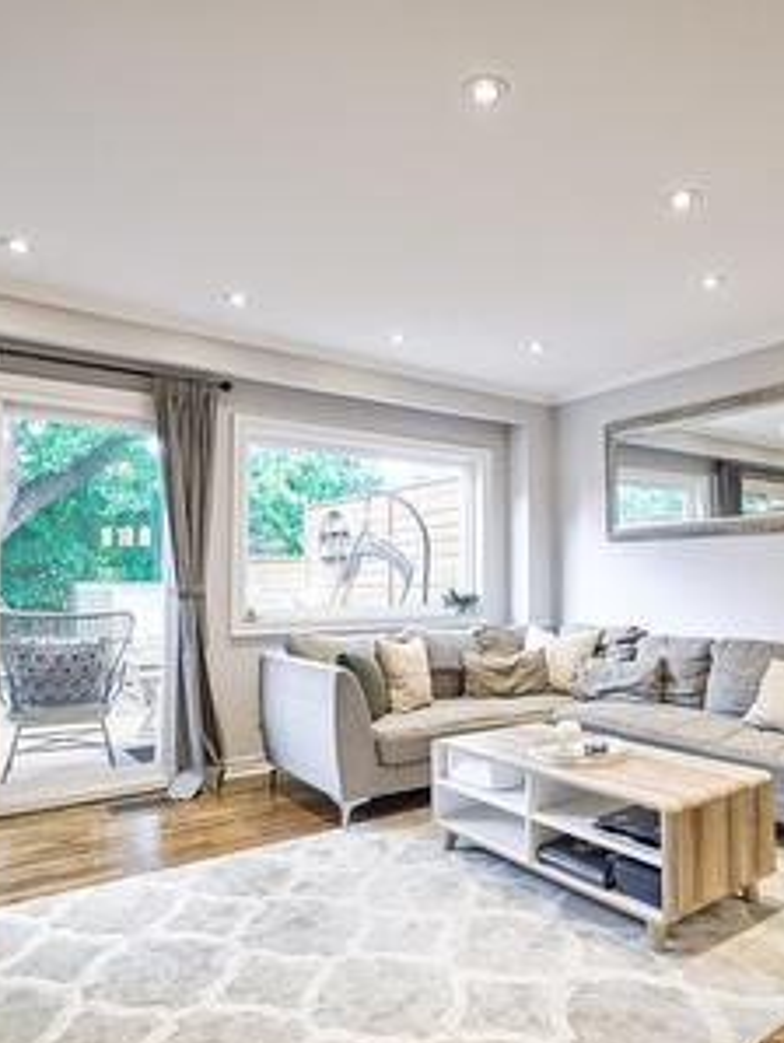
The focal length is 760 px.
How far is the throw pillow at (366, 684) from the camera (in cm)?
394.0
